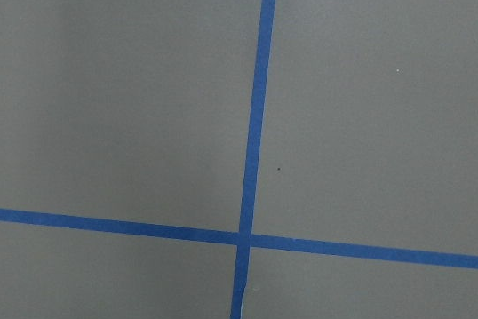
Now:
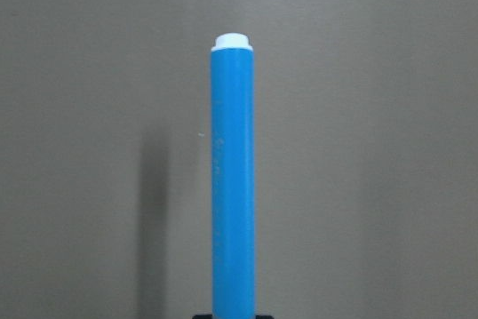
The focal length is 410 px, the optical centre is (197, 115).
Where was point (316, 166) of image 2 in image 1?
[39, 62]
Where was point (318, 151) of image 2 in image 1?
[40, 51]
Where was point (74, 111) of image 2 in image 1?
out of view
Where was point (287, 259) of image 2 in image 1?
[18, 127]
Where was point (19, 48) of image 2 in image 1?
out of view
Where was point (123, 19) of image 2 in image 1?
out of view
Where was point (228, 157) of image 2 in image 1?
out of view
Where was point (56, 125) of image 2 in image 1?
out of view
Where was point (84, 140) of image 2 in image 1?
out of view
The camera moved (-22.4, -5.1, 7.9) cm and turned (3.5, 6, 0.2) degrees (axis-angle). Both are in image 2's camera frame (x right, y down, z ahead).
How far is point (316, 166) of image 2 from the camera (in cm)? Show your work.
Same point in image 1: (39, 62)
Lens distortion: small
With the camera's turn undone = (39, 62) rotated by (-3.5, -6, -0.2) degrees = (-12, 86)
Parallax in x = -12 − 316 = -328 px
Pixels from centre = -12 − 197 = -209 px
Depth = (focal length × move right − pixels from centre × move ahead) / parallax = (410 × (-22.4) − (-209) × 7.9) / (-328) = (-9184 − (-1651.1)) / (-328) = -7532.9 / (-328) = 23.0 cm
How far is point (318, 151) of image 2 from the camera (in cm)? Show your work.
Same point in image 1: (40, 51)
Lens distortion: small
With the camera's turn undone = (40, 51) rotated by (-3.5, -6, -0.2) degrees = (-10, 75)
Parallax in x = -10 − 318 = -328 px
Pixels from centre = -10 − 197 = -207 px
Depth = (focal length × move right − pixels from centre × move ahead) / parallax = (410 × (-22.4) − (-207) × 7.9) / (-328) = (-9184 − (-1635.3)) / (-328) = -7548.7 / (-328) = 23.0 cm
